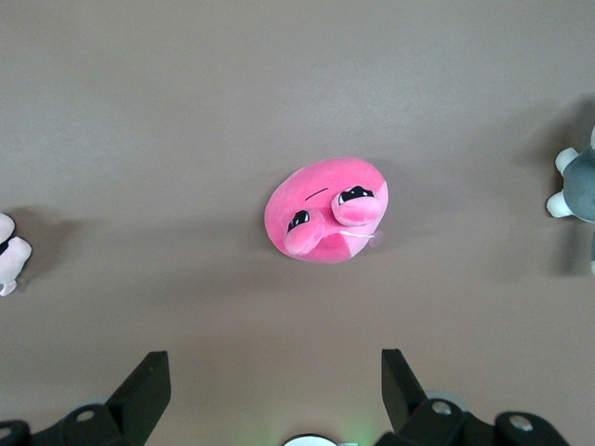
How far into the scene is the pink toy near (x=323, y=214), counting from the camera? about 46 cm
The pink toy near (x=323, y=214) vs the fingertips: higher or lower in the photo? higher
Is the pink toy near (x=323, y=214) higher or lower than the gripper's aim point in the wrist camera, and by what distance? 4 cm up
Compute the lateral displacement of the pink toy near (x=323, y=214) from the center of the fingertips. 4 cm right
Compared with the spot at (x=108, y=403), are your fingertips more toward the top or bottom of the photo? top
